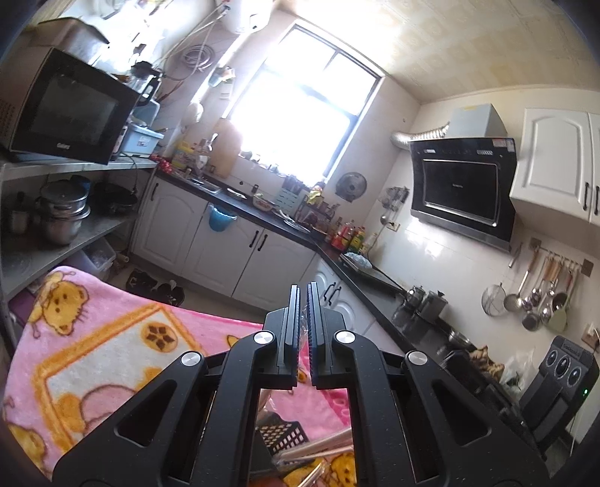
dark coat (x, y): No dark coat in this image.
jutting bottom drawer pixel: No jutting bottom drawer visible.
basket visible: Y.
